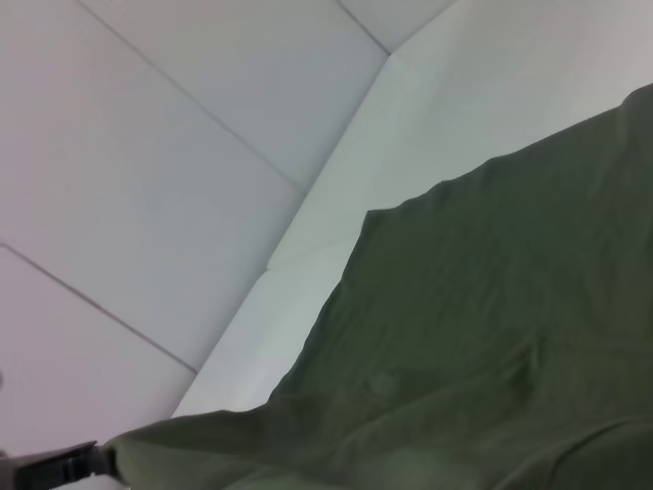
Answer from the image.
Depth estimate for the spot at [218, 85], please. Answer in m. 1.11 metres
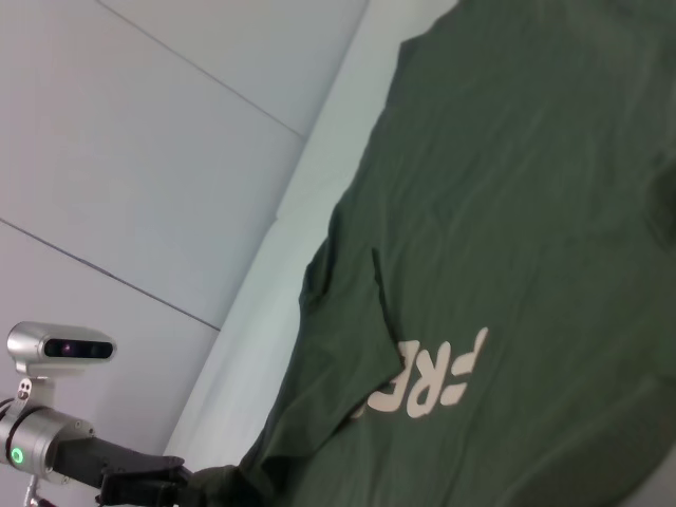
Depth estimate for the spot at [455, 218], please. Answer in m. 0.47 metres
